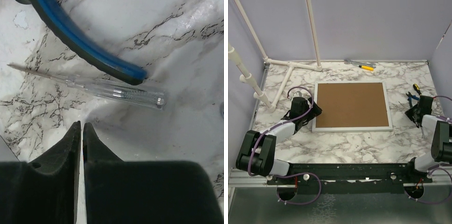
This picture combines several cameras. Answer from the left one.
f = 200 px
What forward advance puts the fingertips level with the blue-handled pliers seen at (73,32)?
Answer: approx. 32 millimeters
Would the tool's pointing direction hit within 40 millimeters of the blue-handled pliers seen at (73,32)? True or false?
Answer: false
